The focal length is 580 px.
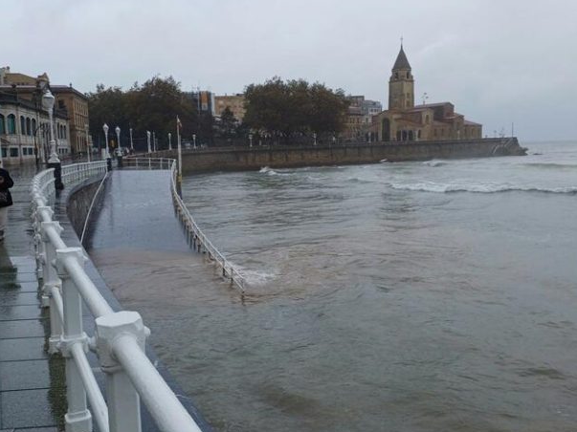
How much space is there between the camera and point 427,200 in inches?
1344

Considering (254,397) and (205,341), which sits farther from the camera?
(205,341)

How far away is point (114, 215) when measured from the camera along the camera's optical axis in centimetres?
2137

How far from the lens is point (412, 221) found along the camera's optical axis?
80.8ft

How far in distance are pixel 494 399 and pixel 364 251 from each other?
9972 millimetres

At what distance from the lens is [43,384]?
3.75m

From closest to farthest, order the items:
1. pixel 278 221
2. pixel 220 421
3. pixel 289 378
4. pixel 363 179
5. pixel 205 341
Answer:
pixel 220 421 → pixel 289 378 → pixel 205 341 → pixel 278 221 → pixel 363 179

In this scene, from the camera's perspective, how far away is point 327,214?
90.9 feet

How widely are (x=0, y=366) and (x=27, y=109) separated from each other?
57977mm

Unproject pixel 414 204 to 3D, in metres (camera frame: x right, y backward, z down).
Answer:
(6.95, -32.02, -0.66)

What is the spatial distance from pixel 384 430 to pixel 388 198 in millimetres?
29992

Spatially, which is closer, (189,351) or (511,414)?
(511,414)

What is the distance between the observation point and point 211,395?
7485 mm

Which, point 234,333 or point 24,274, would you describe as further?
point 234,333

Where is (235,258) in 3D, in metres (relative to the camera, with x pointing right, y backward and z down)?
(-1.50, -16.62, 1.21)

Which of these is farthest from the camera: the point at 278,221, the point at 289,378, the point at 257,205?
the point at 257,205

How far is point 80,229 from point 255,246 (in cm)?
534

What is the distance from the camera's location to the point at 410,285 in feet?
42.4

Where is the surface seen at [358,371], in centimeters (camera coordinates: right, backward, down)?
(97, -815, 216)

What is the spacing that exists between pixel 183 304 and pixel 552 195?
1195 inches

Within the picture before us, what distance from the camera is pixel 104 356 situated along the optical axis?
1606 mm

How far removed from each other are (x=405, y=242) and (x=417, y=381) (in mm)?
11449

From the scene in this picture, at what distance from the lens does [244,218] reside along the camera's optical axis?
88.1 feet
